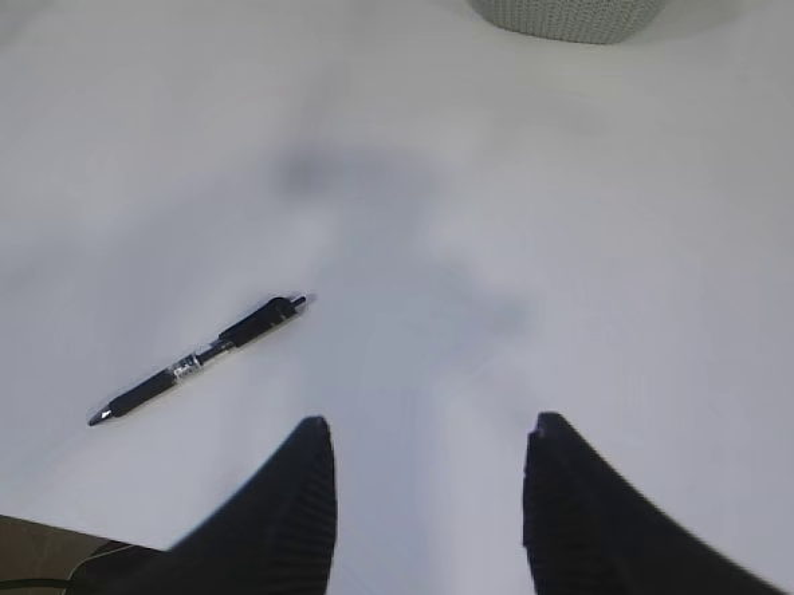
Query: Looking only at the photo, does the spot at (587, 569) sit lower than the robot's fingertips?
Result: yes
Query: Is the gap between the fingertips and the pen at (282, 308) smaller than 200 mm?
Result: no
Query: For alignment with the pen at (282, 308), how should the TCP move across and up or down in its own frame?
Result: 85 mm to the left / 105 mm down
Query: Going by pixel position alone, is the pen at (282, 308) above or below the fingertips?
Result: above
